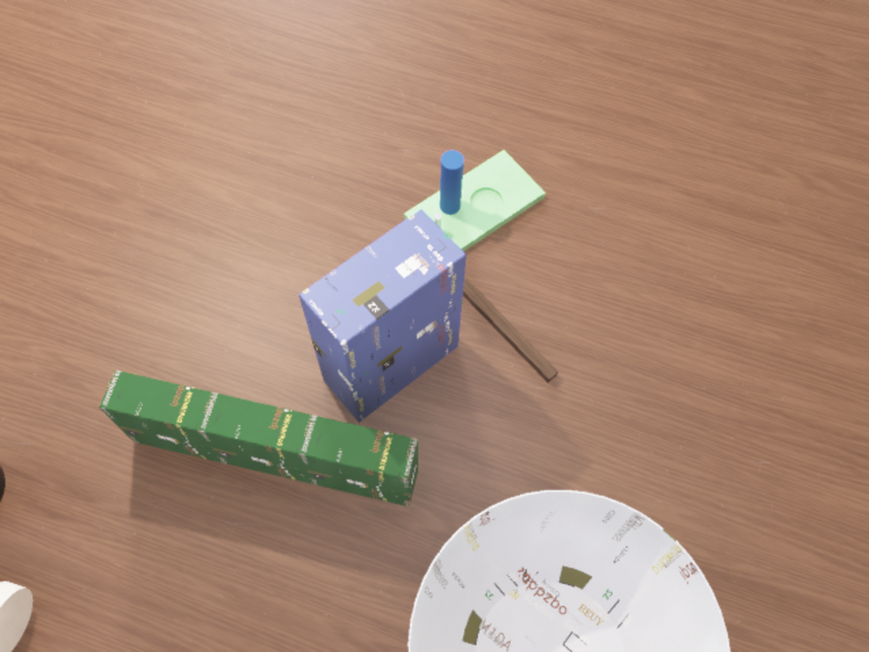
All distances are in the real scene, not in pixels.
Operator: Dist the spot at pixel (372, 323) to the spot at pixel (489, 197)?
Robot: 26.2 centimeters.
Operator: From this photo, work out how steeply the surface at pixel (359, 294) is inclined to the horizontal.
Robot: 0 deg.
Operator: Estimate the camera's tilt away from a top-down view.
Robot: 25 deg.
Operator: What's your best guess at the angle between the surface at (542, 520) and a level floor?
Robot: 65 deg.
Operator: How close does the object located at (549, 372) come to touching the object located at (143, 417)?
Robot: 12.8 centimeters.
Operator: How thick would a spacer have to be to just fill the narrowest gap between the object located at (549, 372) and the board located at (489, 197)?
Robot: 1.6 centimeters.
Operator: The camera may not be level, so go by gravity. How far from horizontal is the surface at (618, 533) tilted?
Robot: 67 deg.
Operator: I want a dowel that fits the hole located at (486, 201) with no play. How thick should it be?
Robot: 2.9 centimeters.
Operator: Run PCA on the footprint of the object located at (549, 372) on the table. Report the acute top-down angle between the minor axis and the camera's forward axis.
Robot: 49 deg.
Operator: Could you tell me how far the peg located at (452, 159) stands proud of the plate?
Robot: 6.9 centimeters.
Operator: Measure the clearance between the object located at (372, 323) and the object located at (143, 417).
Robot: 2.6 centimeters.
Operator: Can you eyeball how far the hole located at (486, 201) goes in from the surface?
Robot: 0.3 centimeters.
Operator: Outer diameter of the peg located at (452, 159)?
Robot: 1.9 centimeters.
